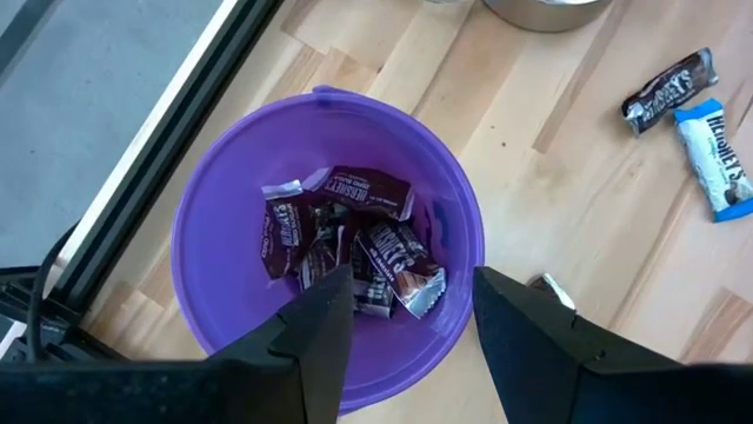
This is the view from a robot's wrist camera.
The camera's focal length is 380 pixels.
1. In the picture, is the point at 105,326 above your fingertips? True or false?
false
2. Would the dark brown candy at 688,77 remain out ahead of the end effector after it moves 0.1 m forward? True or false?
true
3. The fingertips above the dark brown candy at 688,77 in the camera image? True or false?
false
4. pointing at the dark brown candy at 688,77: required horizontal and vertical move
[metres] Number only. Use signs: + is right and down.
(+0.221, -0.057)
